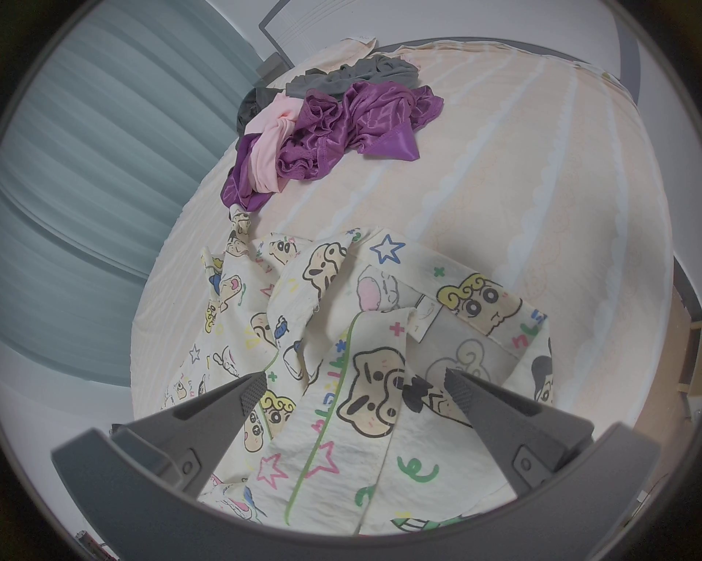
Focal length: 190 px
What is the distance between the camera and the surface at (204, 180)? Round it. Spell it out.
Seventy-three centimetres.
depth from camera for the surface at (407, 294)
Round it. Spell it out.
Thirteen centimetres.
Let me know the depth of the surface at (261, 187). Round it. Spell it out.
Twenty-five centimetres.
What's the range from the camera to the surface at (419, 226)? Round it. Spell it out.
Fourteen centimetres.
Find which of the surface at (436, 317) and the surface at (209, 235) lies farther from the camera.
The surface at (209, 235).
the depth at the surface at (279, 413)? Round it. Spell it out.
Thirteen centimetres.
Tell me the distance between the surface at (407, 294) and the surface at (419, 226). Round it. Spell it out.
Six centimetres.
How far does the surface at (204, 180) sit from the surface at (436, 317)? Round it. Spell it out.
One hundred twelve centimetres.
